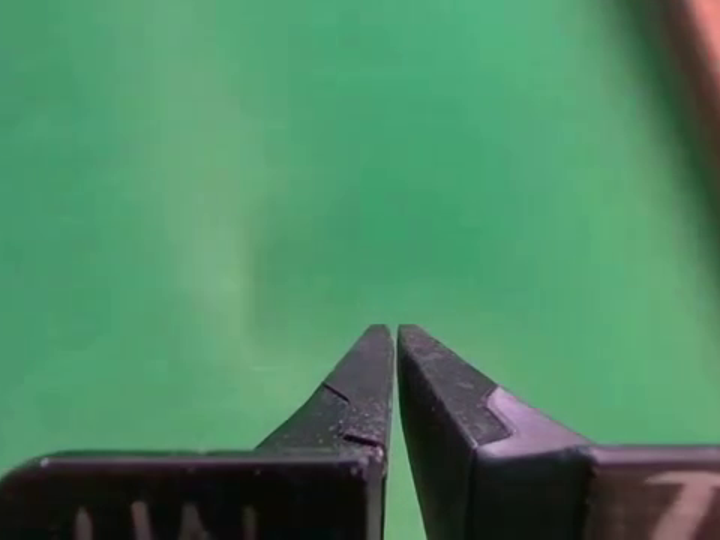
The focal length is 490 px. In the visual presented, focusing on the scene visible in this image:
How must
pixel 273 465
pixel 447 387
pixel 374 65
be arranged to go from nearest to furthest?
pixel 273 465 → pixel 447 387 → pixel 374 65

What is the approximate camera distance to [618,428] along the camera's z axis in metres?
0.210

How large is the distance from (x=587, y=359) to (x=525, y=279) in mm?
44

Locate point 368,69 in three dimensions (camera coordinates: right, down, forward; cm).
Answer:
(0.3, -8.0, 19.3)

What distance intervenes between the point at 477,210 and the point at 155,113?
13.6 centimetres

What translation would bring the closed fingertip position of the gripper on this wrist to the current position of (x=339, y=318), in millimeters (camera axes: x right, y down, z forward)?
(-18, 2, 93)

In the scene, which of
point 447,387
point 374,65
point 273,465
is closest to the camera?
point 273,465

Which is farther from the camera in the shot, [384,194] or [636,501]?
[384,194]

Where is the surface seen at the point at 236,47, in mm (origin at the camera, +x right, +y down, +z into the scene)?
(-49, -88, 192)

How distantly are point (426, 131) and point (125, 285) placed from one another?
13.9cm

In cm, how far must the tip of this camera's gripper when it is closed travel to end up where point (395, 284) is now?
9.4

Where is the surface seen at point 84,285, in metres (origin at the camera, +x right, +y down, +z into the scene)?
(-0.114, 0.007, 0.199)

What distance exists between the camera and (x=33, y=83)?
191 mm

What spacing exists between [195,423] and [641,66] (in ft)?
0.768

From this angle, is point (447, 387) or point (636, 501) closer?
point (636, 501)

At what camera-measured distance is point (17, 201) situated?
0.642ft

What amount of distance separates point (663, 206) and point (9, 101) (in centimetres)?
27.0

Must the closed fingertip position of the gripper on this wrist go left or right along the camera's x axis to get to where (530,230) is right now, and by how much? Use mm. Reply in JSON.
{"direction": "right", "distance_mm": 61}

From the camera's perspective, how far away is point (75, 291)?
20.0 cm

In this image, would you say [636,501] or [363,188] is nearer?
[636,501]

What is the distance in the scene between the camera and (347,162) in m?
0.197

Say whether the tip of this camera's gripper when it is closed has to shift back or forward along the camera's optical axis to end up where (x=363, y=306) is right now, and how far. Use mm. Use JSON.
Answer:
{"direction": "forward", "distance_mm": 93}

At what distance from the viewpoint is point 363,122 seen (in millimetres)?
195

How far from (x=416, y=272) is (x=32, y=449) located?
182 millimetres

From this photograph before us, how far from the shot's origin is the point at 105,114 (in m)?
0.193

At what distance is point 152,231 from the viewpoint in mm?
198

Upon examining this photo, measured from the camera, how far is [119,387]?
20.4 cm
